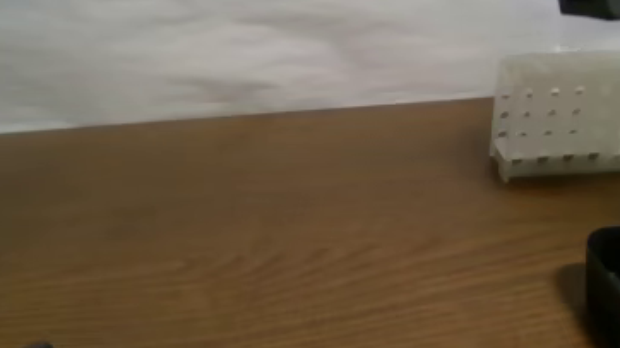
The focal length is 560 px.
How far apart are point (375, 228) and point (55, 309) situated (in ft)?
0.771

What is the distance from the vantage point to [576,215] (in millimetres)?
426

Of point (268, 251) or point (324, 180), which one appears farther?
point (324, 180)

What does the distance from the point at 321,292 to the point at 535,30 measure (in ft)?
1.322

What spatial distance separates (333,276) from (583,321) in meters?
0.162

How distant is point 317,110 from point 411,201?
216mm

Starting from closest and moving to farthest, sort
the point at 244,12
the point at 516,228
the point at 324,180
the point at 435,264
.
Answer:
the point at 435,264, the point at 516,228, the point at 324,180, the point at 244,12

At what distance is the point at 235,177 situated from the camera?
1.693ft

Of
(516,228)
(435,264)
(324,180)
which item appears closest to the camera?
(435,264)

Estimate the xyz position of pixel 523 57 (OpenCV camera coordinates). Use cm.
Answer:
(18.5, -10.1, 47.3)

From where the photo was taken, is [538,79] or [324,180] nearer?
[538,79]

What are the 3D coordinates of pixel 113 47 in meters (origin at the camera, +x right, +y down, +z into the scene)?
(-0.207, -0.134, 0.595)

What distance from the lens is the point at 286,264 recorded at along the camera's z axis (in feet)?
1.322

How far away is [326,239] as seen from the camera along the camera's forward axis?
1.398ft

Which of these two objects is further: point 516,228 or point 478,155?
point 478,155

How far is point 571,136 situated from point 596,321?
0.183 meters

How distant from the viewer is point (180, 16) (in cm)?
58.0

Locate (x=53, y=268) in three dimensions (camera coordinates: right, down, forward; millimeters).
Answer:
(-191, 71, 421)

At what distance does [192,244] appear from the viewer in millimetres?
433

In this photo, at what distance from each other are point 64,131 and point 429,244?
44.3 centimetres

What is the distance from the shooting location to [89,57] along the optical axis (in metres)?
0.602

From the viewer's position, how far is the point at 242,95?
2.060ft

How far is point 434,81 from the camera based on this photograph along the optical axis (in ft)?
2.048
